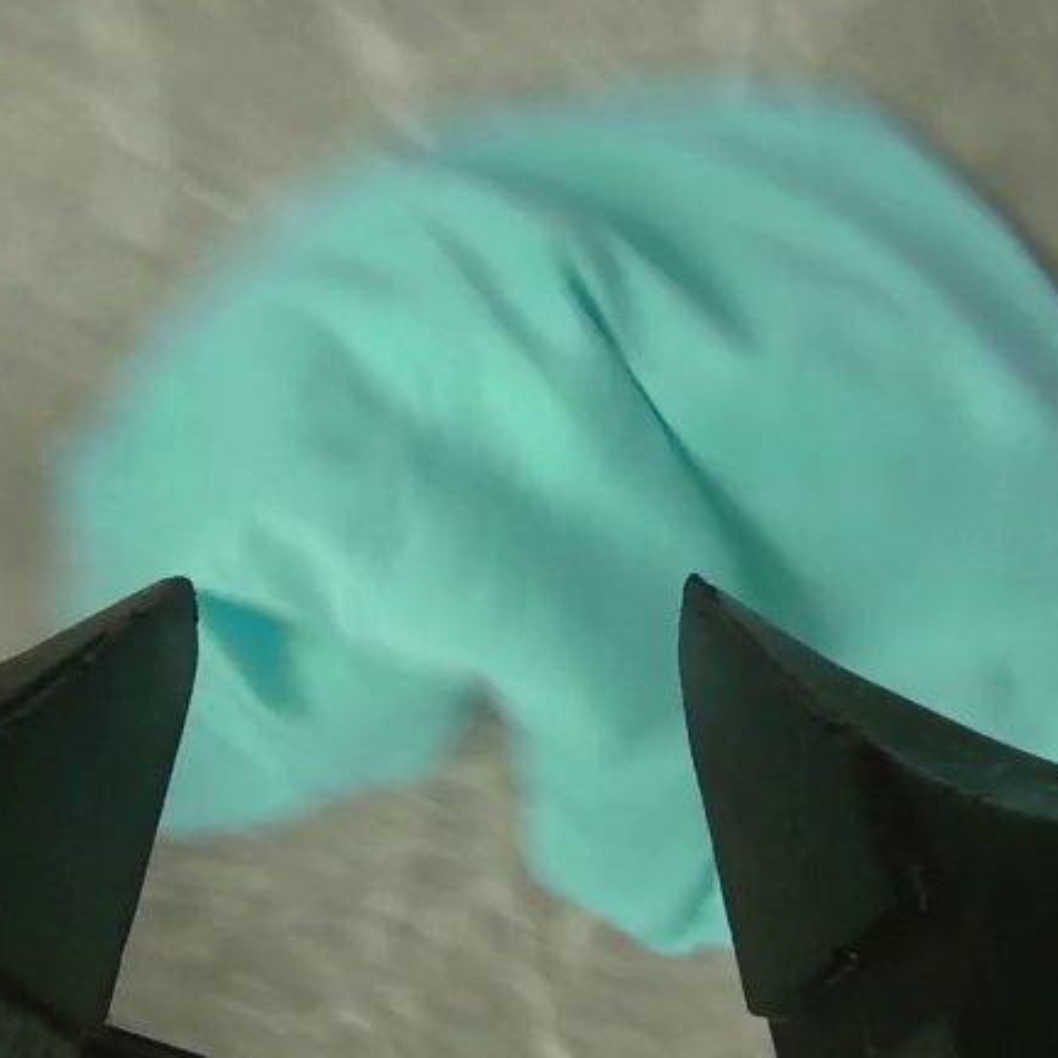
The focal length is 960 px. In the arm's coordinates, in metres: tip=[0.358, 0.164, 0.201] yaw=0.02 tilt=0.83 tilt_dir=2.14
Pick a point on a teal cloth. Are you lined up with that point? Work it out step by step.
Teal cloth: at (554, 361)
Where the gripper would land if lowered vertically: (751, 446)
Offset right in the picture ≈ -0.060 m
Offset up in the picture ≈ 0.026 m
Picture right, in the arm's axes = (cos(yaw), sin(yaw)) = (cos(0.02), sin(0.02)) = (1.000, 0.020)
Picture up, in the arm's axes = (-sin(yaw), cos(yaw)) = (-0.020, 1.000)
Move = offset right * picture right + offset up * picture up = -0.060 * (1.000, 0.020) + 0.026 * (-0.020, 1.000) = (-0.061, 0.025) m
Goal = tip + move = (0.358, 0.164) + (-0.061, 0.025) = (0.297, 0.189) m
Length of the move = sqrt((-0.061)^2 + 0.025^2) = 0.066 m
Lined up (within 0.02 m)? 0.066 >= 0.02, so no
